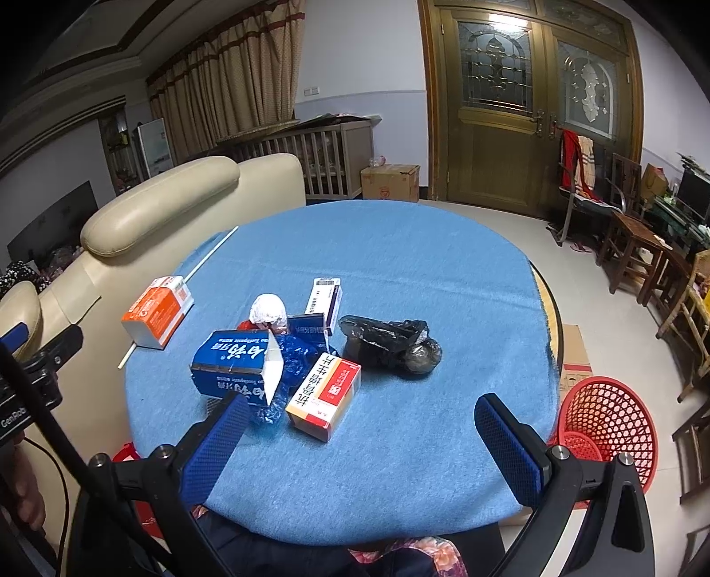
[request] Estimate the distance that separates the spot at column 462, row 385 and the spot at column 396, row 507. In cm, please. Return JSON.
[reply] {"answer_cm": 16.4}
[request] What depth would a depth sensor at the camera report for the spot at column 215, row 116, in cm? Return JSON.
[reply] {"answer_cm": 259.9}
[request] More than 9.2 cm between the camera and the spot at column 283, row 487? Return JSON.
[reply] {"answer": true}
[request] I'd like to know the distance between the spot at column 215, row 116 and the spot at column 300, row 462. In cm, please. Return JSON.
[reply] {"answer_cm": 409.9}
[request] What's the z-distance of the spot at column 533, row 200 from the camera, in cm? Return JSON.
[reply] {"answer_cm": 213.4}
[request] Estimate depth: the spot at column 300, row 462. In cm, please. Return JSON.
[reply] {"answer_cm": 24.9}
[request] From where this photo was taken, how far away is the spot at column 462, row 385, in cm? Return JSON.
[reply] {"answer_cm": 30.4}
[request] For this image, is the spot at column 396, row 507 less than 47 cm away from the camera? Return JSON.
[reply] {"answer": true}
